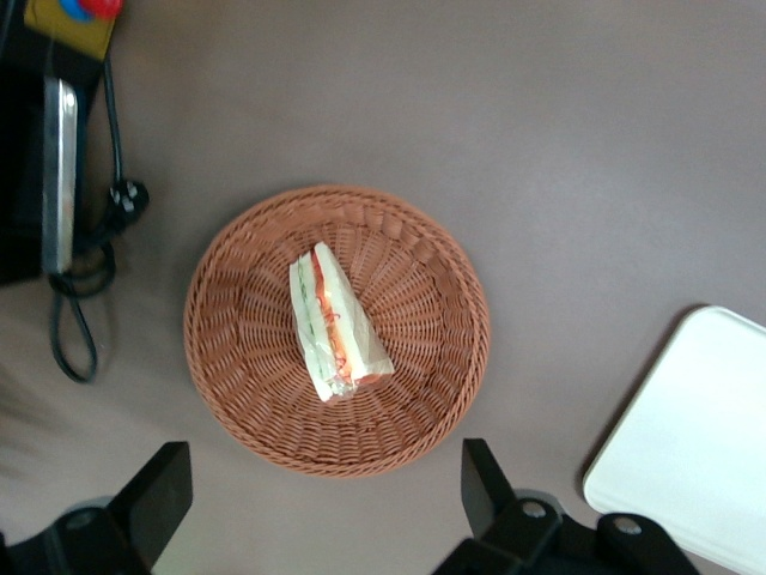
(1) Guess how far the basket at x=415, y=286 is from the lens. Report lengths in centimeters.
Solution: About 47.6cm.
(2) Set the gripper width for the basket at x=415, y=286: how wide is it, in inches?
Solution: About 11.5in.
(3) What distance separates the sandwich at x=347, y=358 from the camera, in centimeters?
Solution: About 38.3cm.
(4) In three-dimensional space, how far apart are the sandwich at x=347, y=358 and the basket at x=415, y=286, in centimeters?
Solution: About 12.7cm.
